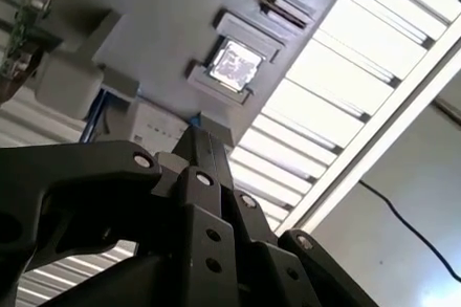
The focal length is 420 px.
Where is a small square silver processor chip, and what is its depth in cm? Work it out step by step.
Pixel: (234, 67)
Endpoints: (216, 54), (253, 77)
Size in pixels = sqrt((253 - 216)^2 + (77 - 54)^2) = 44 px
True size ≈ 3.6 cm
Distance from the camera = focal length * true size / size in pixels = 420 * 3.6 / 44 = 34.4 cm
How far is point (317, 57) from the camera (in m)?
0.351
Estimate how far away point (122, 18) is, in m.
0.329
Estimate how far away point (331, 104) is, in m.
0.375
